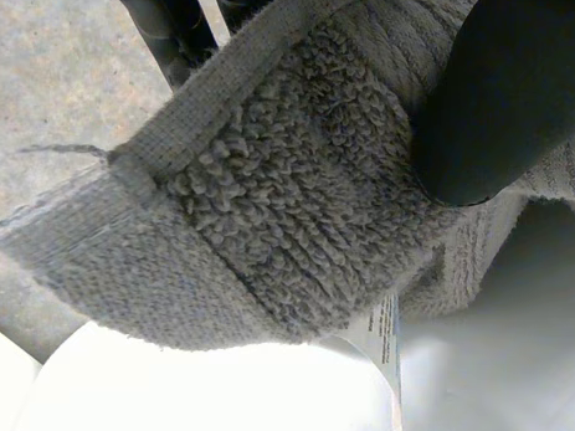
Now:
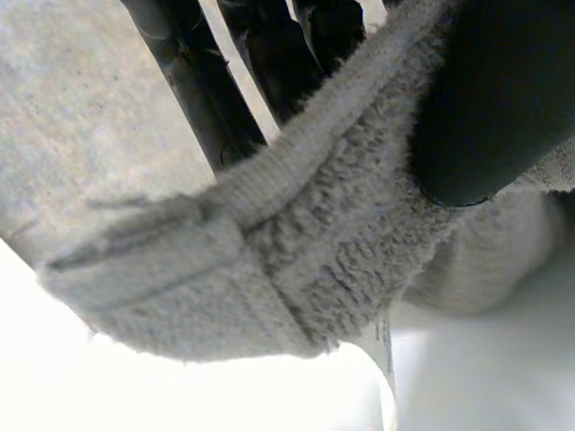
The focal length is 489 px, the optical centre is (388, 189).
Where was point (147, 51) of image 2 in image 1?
[75, 93]
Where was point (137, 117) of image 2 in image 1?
[70, 157]
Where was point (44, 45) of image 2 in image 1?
out of view
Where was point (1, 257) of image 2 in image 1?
out of view
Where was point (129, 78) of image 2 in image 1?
[59, 120]
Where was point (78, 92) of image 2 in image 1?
[8, 137]
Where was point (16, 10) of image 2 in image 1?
out of view
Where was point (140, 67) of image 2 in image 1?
[70, 109]
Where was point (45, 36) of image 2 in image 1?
out of view
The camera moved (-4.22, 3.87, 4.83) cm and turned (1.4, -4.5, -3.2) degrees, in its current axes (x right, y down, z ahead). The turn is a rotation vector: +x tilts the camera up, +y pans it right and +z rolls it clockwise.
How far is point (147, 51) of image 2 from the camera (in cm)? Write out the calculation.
In image 1: (75, 93)
Lens distortion: small
With the camera's turn undone = (75, 93) rotated by (-1.4, 4.5, 3.2) degrees = (133, 94)
Disparity in y = 94 - 51 = 43 px
Pixels from centre = 94 - 189 = -95 px
Depth = (focal length * move down - pixels from centre * move ahead) / disparity = (489 * 3.87 - (-95) * 4.83) / 43 = (1892.43 - (-458.85)) / 43 = 2351.28 / 43 = 54.7 cm
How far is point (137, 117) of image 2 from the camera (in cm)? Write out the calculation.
In image 1: (70, 157)
Lens distortion: small
With the camera's turn undone = (70, 157) rotated by (-1.4, 4.5, 3.2) degrees = (124, 154)
Disparity in y = 154 - 117 = 37 px
Pixels from centre = 154 - 189 = -35 px
Depth = (focal length * move down - pixels from centre * move ahead) / disparity = (489 * 3.87 - (-35) * 4.83) / 37 = (1892.43 - (-169.05)) / 37 = 2061.48 / 37 = 55.7 cm
